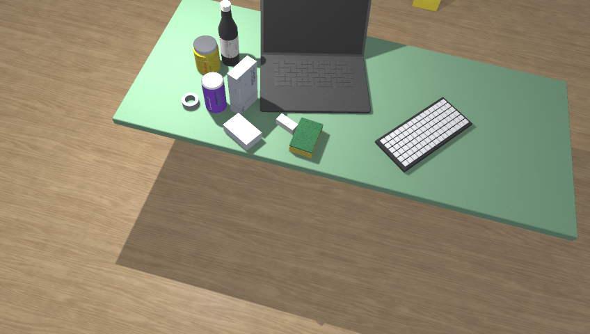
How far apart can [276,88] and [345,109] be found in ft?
0.759

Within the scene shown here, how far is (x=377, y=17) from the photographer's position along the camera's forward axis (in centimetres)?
256.1

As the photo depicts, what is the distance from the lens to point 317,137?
1.303 metres

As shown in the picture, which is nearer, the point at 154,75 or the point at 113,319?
the point at 154,75

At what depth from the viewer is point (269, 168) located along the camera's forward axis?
2.013 metres

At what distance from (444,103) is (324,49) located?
0.435 meters

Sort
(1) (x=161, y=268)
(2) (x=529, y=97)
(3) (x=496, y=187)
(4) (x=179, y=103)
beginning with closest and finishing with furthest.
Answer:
(3) (x=496, y=187) < (4) (x=179, y=103) < (2) (x=529, y=97) < (1) (x=161, y=268)

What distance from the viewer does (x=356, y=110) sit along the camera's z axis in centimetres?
138.8

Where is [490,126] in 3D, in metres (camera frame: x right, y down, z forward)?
(0.624, -0.130, 1.404)

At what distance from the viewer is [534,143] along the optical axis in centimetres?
138.0

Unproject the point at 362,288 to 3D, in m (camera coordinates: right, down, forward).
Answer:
(0.270, 0.488, 1.763)

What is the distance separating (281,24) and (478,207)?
82.9cm

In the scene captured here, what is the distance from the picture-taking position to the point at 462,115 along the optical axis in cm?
140.2

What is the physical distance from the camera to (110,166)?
6.467ft

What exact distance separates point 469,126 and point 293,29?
0.647 metres

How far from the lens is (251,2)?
2.561 m

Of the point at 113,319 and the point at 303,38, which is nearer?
the point at 303,38
